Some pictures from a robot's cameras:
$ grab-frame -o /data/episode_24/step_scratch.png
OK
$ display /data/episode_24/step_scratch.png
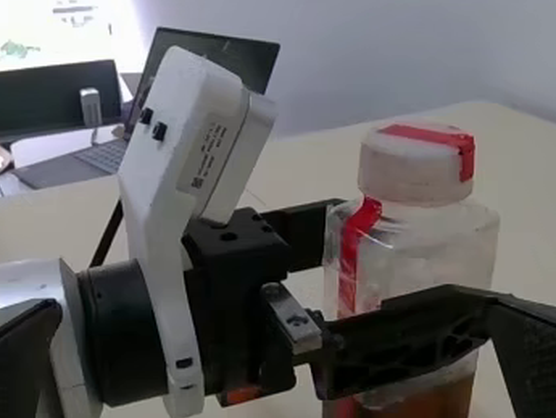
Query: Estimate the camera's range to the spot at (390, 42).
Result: Approximately 99.0 centimeters
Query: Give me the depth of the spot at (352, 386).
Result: Approximately 21.2 centimeters
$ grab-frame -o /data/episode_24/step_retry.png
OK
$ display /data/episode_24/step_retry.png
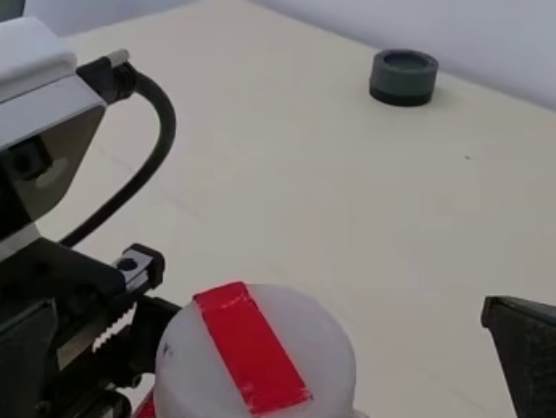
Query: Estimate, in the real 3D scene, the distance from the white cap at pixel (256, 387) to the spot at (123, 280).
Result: Approximately 6.3 centimeters
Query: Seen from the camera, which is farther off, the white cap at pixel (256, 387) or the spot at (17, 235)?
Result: The spot at (17, 235)
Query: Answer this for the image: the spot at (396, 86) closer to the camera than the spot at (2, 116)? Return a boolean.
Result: False
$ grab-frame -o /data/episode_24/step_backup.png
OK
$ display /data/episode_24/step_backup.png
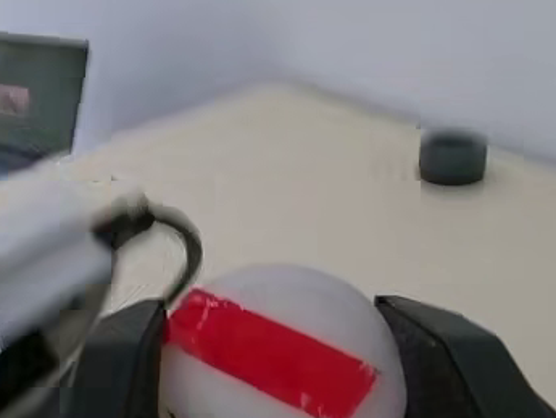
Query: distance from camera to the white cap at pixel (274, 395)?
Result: Approximately 8.2 centimeters
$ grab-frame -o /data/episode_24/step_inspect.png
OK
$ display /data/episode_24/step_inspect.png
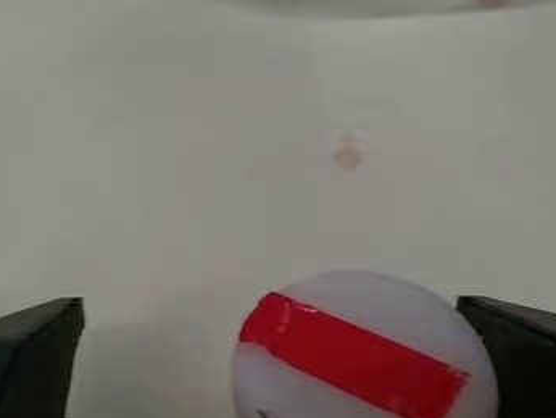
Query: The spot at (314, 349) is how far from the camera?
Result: Approximately 8.3 centimeters
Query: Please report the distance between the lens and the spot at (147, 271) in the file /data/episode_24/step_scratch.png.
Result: Approximately 19.1 centimeters
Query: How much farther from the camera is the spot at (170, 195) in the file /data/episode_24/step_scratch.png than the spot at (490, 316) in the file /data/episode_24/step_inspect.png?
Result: 9.3 centimeters
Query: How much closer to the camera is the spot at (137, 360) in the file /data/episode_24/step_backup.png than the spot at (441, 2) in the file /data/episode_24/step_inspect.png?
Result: 11.9 centimeters
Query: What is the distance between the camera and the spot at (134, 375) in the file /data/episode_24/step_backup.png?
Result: Approximately 7.1 centimeters
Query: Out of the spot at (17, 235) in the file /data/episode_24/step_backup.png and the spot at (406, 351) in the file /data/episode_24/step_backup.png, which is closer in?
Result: The spot at (406, 351) in the file /data/episode_24/step_backup.png
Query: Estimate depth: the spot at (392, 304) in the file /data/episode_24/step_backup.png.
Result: Approximately 9.7 centimeters
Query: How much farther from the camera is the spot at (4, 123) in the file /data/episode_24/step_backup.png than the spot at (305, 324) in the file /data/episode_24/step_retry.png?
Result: 96.0 centimeters
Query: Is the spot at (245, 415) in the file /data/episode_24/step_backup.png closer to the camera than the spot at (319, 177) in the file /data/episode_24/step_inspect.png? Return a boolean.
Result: True
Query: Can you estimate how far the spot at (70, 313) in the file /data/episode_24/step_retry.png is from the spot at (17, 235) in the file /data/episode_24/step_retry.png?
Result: Approximately 2.9 centimeters
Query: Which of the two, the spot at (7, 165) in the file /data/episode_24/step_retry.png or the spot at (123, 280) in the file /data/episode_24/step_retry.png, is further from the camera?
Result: The spot at (123, 280) in the file /data/episode_24/step_retry.png
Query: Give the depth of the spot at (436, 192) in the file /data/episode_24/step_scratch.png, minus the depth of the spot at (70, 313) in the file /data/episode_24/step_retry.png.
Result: 8.2 centimeters
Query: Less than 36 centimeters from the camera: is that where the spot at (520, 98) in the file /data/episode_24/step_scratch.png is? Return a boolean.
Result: False
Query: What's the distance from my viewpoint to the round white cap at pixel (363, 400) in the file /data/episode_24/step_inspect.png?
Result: Approximately 7.8 centimeters
